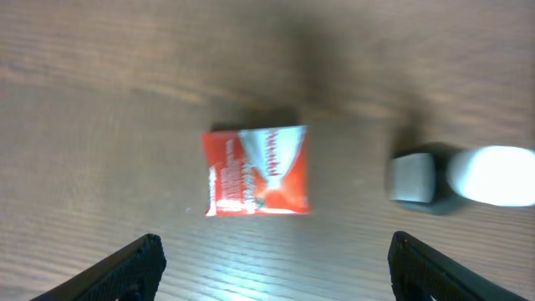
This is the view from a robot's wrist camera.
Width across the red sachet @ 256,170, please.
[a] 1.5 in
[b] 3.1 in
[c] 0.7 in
[b] 3.1 in
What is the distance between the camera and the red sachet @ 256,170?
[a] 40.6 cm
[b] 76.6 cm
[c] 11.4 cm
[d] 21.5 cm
[d] 21.5 cm
